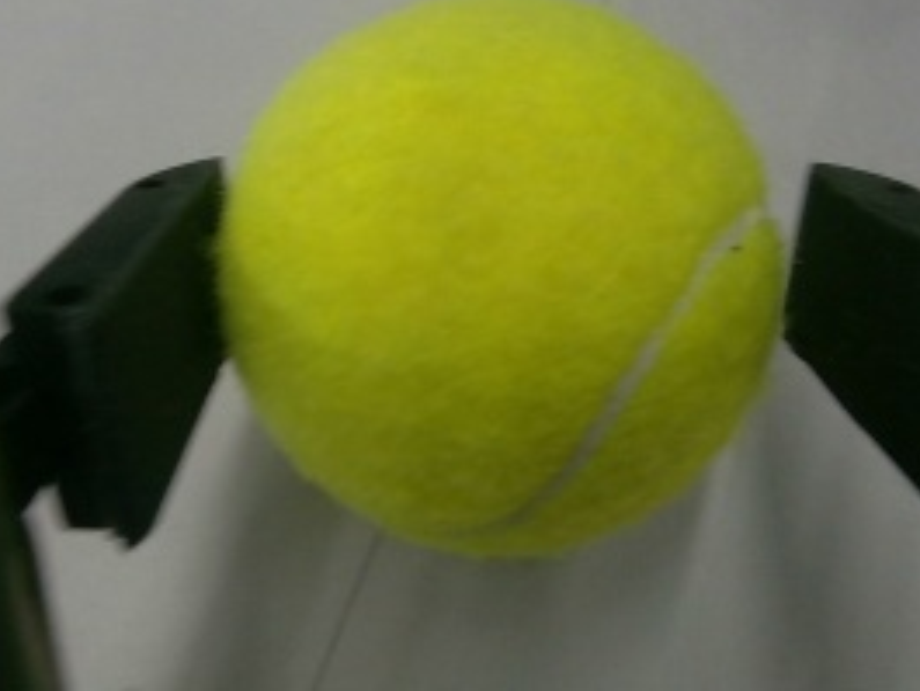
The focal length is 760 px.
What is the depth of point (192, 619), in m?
0.110
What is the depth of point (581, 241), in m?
0.064
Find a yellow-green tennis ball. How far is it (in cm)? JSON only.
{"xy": [505, 251], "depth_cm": 6.4}
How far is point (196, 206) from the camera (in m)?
0.086
